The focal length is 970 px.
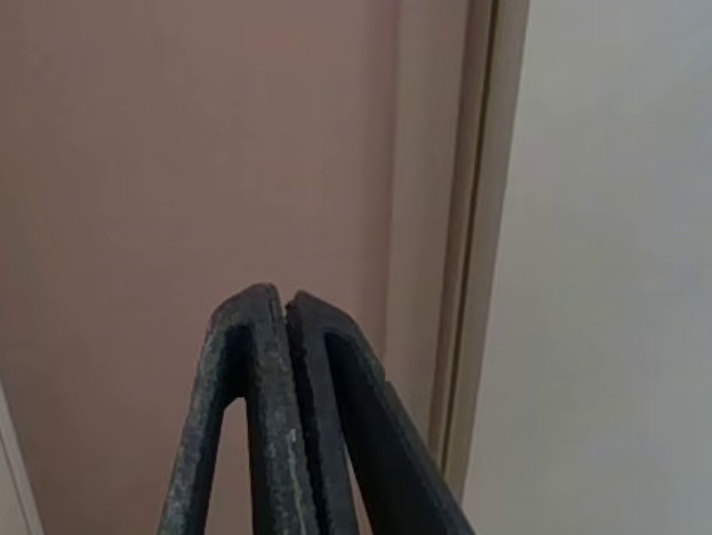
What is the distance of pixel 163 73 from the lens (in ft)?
1.77

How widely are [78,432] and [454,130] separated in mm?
351

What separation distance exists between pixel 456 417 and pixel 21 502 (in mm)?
282

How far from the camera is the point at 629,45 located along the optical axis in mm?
501

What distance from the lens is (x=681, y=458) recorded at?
667 millimetres

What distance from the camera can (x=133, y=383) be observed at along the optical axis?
66.4 cm

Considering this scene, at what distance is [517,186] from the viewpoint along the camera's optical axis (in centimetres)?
53.8

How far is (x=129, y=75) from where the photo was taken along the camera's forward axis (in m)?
0.54

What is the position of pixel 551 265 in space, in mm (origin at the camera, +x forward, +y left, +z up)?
(568, -106, 0)

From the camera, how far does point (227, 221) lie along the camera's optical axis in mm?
597

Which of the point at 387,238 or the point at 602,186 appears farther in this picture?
the point at 387,238

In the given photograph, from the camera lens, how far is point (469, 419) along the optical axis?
0.63 meters

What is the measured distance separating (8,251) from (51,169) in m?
0.07

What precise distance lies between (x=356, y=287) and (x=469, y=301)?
78mm

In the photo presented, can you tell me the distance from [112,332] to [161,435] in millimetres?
100

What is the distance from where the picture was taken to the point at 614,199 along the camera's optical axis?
549 mm

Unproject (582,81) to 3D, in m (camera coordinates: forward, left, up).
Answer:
(0.508, -0.107, 0.090)

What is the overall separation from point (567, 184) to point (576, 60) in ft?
0.23

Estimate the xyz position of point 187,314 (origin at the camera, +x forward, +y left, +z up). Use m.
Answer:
(0.635, 0.114, -0.031)
